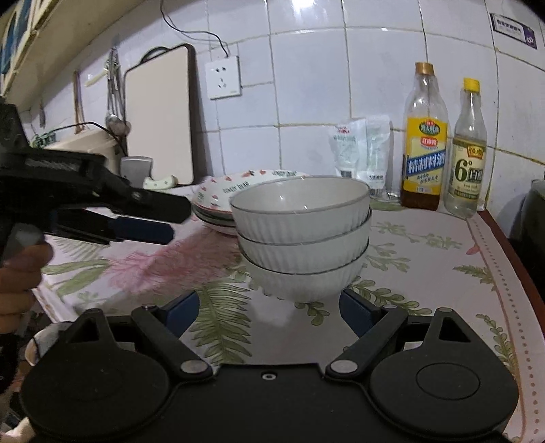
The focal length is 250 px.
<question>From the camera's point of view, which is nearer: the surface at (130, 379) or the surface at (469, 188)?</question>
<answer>The surface at (130, 379).</answer>
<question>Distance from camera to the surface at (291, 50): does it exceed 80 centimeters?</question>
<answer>No</answer>
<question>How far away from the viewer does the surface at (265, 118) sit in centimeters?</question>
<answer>Maybe 50.3 centimeters.</answer>
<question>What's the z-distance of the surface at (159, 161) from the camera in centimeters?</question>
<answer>It's 61.1 centimeters away.</answer>
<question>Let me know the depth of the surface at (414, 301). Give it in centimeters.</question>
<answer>About 21.5 centimeters from the camera.</answer>
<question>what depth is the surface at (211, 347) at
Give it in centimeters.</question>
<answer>Maybe 19.5 centimeters.</answer>
